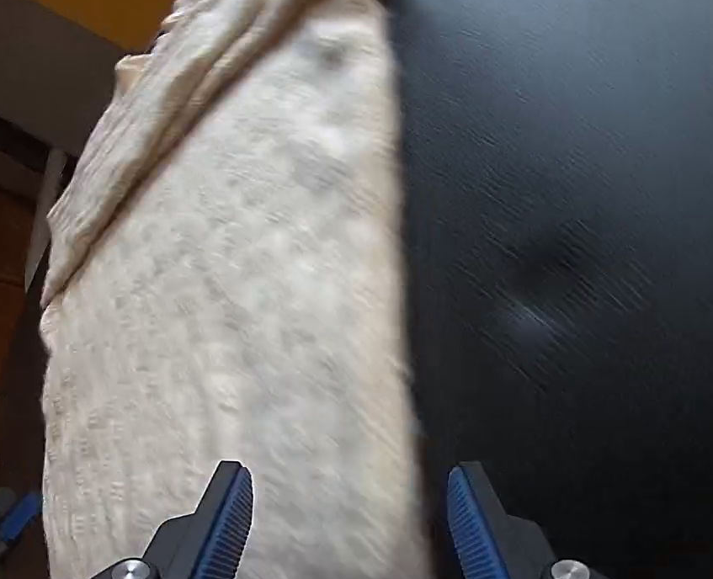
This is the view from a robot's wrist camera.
**Quick one: the spot at pixel (142, 530) nearer the lens than the spot at pixel (632, 391)? Format: JSON**
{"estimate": false}

**Measure how far the spot at pixel (396, 81) and the spot at pixel (142, 530) are from each other. I need it in cm. Format: JSON**
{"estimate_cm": 24.1}

**Which object has the greater depth, the spot at pixel (676, 64) or the spot at pixel (414, 289)? Format: JSON**
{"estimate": "spot at pixel (414, 289)"}

**Is the spot at pixel (574, 163) less than 5 centimeters from the camera? Format: JSON**
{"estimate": false}

**Quick one: depth of the spot at pixel (55, 63)? I need it in cm. Format: JSON**
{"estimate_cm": 99.0}

